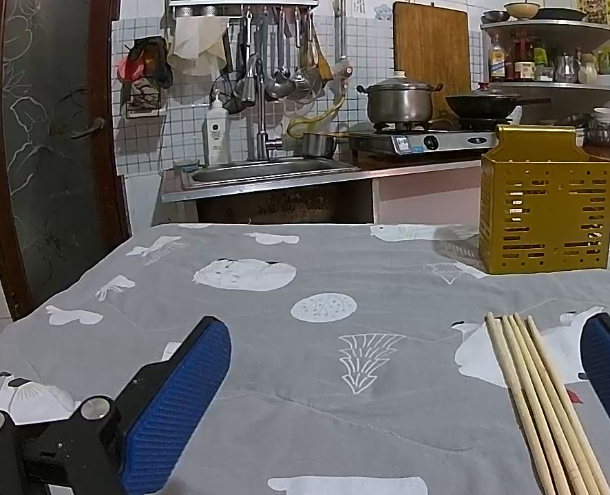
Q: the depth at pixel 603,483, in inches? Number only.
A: 6.1
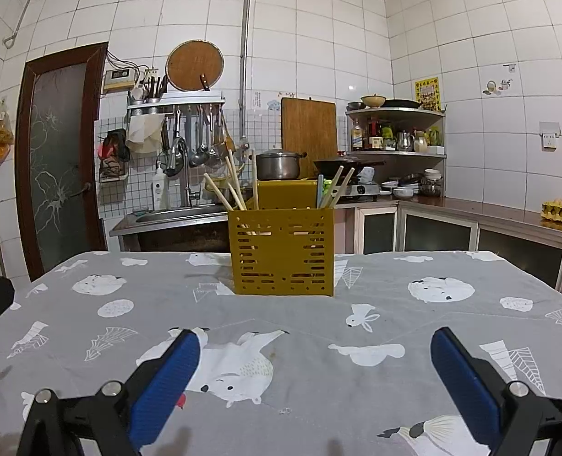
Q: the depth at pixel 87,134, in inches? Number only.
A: 53.6
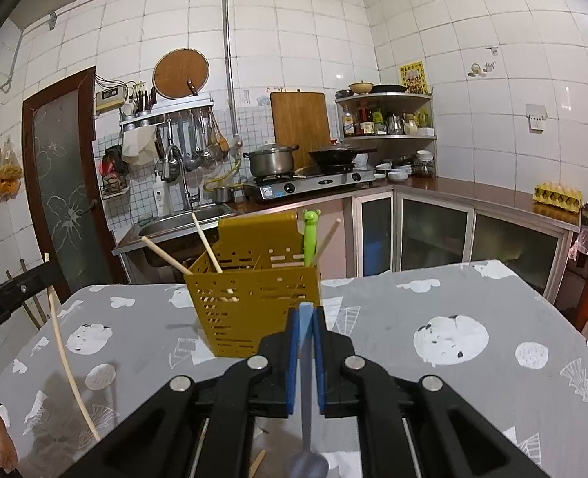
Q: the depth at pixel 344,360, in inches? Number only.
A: 2.9
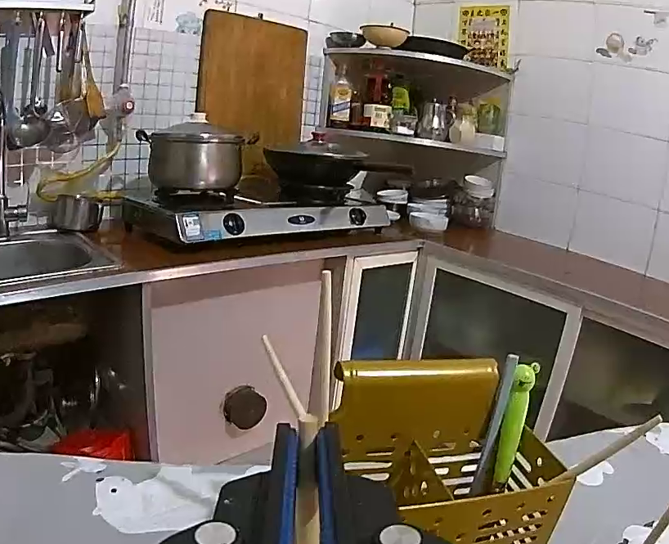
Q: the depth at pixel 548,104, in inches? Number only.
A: 70.0
